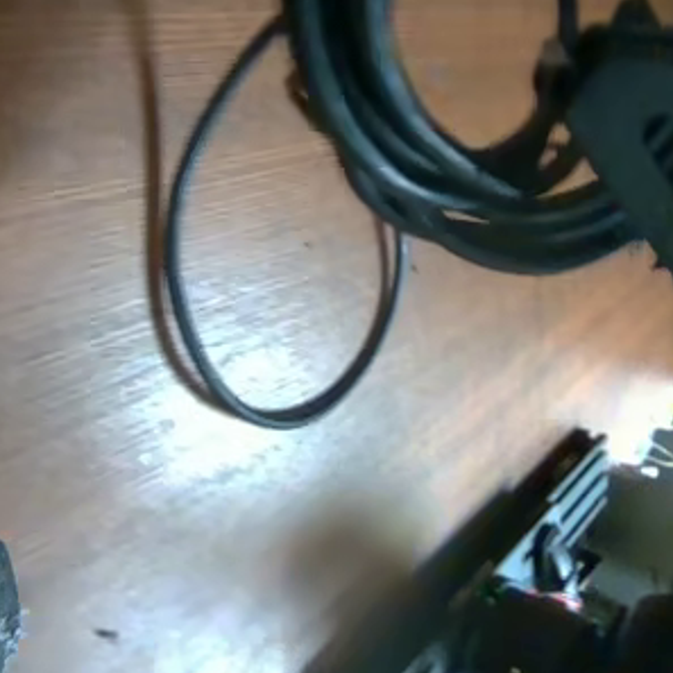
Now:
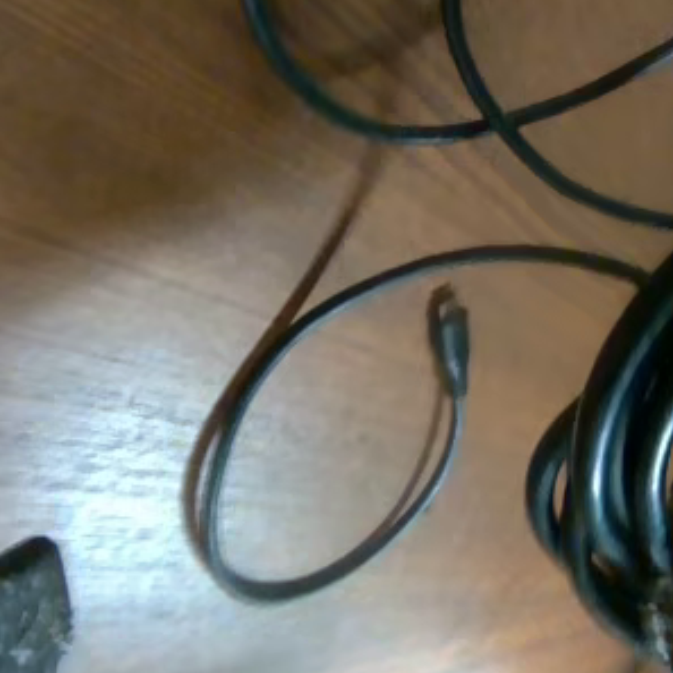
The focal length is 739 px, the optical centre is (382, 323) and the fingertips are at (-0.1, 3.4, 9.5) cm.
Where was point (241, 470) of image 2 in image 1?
[215, 329]
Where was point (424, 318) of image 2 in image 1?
[293, 107]
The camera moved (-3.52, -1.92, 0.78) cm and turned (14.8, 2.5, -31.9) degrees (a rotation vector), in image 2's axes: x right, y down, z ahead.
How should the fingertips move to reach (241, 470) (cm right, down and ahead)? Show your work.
Match in image 1: (215, 329)
Lens distortion: small
With the camera's turn undone = (215, 329) rotated by (-14.8, -2.5, 31.9) degrees = (149, 413)
Parallax in x = 149 - 241 = -92 px
Pixels from centre = 149 - 382 = -233 px
Depth = (focal length * move right - pixels from centre * move ahead) / parallax = (739 * (-3.52) - (-233) * 0.78) / (-92) = (-2601.28 - (-181.74)) / (-92) = -2419.54 / (-92) = 26.3 cm
Right of the camera = (x - centre x) * depth / focal length = (241 - 382) * 26.3 / 739 = -5.0 cm
Down from the camera = (y - centre y) * depth / focal length = (470 - 323) * 26.3 / 739 = 5.2 cm
Offset = (right, down, depth) - fingertips = (-5.0, 5.2, 26.3) - (-0.1, 3.4, 9.5) = (-4.9, 1.8, 16.8) cm
Between the fingers? no
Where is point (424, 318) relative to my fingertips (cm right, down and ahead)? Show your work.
Match in image 1: (293, 107)
Lens distortion: small
With the camera's turn undone = (293, 107) rotated by (-14.8, -2.5, 31.9) degrees = (338, 272)
Parallax in x = 338 - 424 = -86 px
Pixels from centre = 338 - 382 = -44 px
Depth = (focal length * move right - pixels from centre * move ahead) / parallax = (739 * (-3.52) - (-44) * 0.78) / (-86) = (-2601.28 - (-34.32)) / (-86) = -2566.96 / (-86) = 29.8 cm
Right of the camera = (x - centre x) * depth / focal length = (424 - 382) * 29.8 / 739 = 1.7 cm
Down from the camera = (y - centre y) * depth / focal length = (318 - 323) * 29.8 / 739 = -0.2 cm
Offset = (right, down, depth) - fingertips = (1.7, -0.2, 29.8) - (-0.1, 3.4, 9.5) = (1.8, -3.6, 20.3) cm
Between the fingers? no
